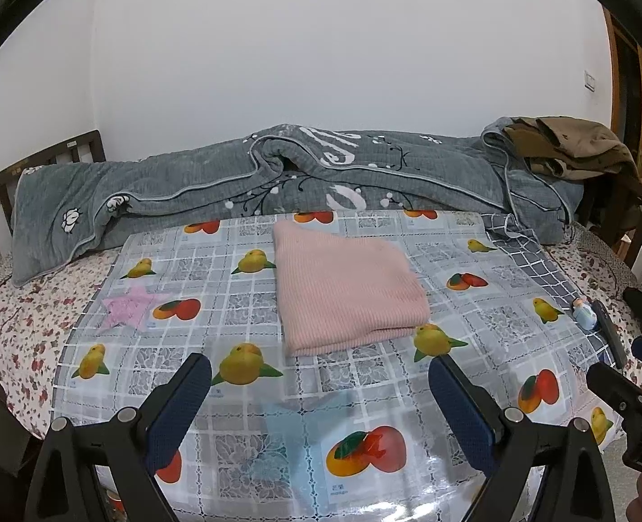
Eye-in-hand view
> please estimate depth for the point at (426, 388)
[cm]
That's 27.5 centimetres.
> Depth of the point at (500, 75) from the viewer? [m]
0.738 metres, roughly.
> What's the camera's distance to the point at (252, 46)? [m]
About 0.733 metres from the camera.
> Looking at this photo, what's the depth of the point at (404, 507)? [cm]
Maybe 18.1 centimetres.
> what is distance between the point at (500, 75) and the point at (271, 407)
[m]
It's about 1.276 metres.
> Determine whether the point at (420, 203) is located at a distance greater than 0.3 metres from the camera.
yes
